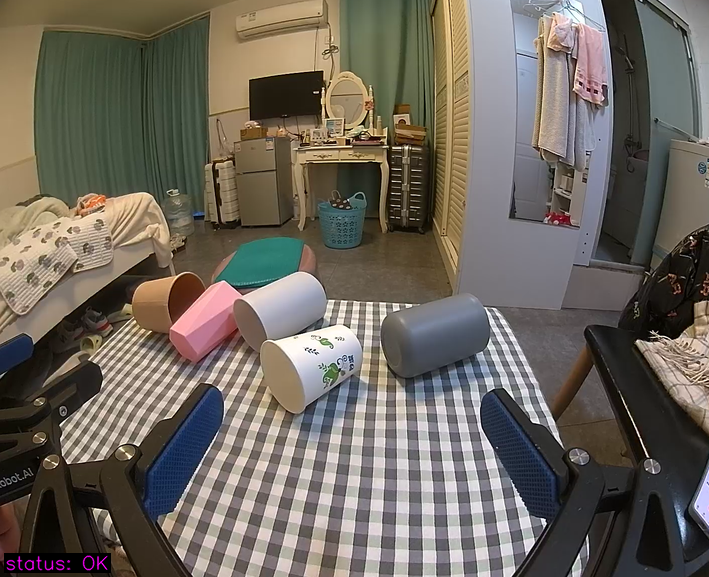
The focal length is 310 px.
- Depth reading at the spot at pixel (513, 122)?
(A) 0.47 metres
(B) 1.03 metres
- (B) 1.03 metres
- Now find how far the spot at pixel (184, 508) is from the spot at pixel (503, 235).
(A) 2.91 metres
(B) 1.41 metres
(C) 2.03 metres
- (B) 1.41 metres
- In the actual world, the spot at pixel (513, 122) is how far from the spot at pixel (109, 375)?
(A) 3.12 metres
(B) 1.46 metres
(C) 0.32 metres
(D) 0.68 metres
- (B) 1.46 metres
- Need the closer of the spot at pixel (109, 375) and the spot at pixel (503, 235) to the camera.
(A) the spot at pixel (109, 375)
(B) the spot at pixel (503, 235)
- (A) the spot at pixel (109, 375)
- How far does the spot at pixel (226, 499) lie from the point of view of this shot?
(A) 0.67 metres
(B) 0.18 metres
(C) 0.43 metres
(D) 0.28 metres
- (B) 0.18 metres
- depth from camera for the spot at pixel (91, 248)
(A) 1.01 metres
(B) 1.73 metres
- (A) 1.01 metres
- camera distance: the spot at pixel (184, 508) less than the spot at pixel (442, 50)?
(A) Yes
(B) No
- (A) Yes
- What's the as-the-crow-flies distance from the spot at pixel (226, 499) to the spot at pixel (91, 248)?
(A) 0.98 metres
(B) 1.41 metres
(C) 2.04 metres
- (B) 1.41 metres
